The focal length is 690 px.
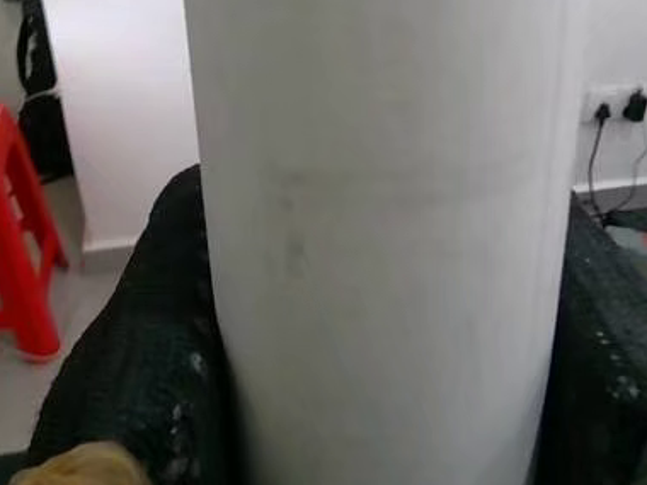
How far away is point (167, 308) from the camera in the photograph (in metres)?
0.064

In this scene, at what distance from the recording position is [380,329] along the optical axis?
56mm

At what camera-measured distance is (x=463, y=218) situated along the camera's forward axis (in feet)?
0.173

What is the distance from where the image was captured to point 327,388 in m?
0.059

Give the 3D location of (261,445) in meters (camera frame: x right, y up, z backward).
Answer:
(-0.006, -0.018, -0.064)

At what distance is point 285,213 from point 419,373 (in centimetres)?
1.7

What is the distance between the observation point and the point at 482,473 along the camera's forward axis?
0.205 feet

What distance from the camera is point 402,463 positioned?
0.199ft

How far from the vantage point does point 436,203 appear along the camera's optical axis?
0.171 feet

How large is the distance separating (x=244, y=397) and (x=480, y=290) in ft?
0.078

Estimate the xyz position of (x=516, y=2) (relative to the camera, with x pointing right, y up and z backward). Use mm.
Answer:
(15, 18, -51)

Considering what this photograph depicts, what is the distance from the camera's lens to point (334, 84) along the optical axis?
0.051 metres

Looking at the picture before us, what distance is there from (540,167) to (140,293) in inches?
1.51

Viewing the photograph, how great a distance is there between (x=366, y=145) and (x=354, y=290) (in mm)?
12

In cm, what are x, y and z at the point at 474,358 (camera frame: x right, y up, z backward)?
(1.2, -0.9, -5.7)

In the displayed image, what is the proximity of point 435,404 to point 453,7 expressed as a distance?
3.2 cm

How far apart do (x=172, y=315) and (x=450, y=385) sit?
0.084 ft

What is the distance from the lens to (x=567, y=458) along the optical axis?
65 mm
